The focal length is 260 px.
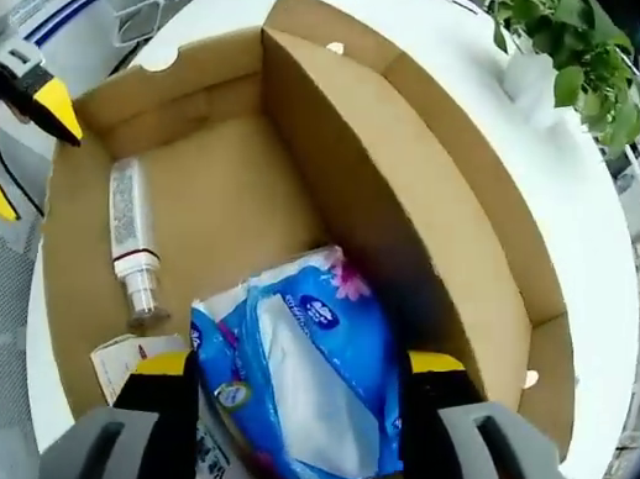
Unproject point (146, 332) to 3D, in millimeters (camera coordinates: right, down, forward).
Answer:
(-113, 63, 136)

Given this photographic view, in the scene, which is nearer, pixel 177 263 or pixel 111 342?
pixel 111 342

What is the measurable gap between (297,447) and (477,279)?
0.111 meters

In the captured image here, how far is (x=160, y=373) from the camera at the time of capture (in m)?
0.074

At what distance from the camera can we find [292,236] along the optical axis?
0.577 feet

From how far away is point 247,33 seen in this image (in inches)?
5.30

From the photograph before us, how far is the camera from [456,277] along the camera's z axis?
93 millimetres

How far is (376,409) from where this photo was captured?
0.307 ft

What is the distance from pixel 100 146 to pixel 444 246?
238 mm

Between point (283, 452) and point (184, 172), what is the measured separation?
199mm

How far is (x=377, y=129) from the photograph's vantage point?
0.398 ft

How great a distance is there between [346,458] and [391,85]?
0.297 m

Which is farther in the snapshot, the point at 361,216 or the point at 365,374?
the point at 361,216

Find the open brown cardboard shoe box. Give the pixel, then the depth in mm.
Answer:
(463,206), 153 mm

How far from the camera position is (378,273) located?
0.130m

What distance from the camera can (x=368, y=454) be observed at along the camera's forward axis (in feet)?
0.293

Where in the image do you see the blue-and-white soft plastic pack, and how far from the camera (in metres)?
(298, 379), 0.097 metres

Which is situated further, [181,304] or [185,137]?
[185,137]

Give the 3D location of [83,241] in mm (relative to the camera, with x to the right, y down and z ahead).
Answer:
(-133, 1, 102)
